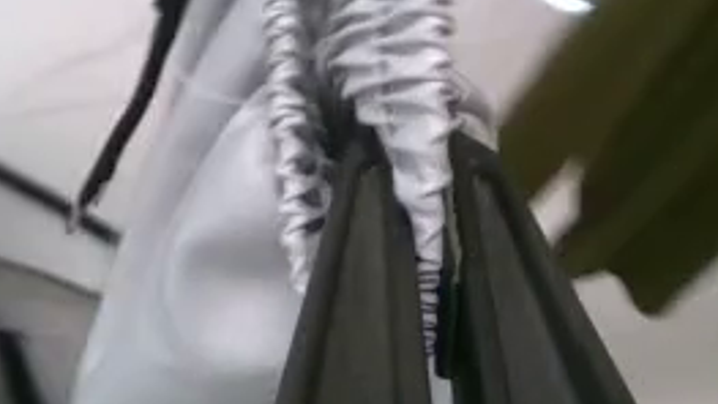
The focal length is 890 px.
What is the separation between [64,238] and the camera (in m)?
1.15

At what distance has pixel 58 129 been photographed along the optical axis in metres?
1.23

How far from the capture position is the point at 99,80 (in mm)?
1295

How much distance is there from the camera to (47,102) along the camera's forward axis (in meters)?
1.25

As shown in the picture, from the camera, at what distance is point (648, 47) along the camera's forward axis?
0.57 metres

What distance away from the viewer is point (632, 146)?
646mm

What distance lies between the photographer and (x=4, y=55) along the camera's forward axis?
4.138 ft
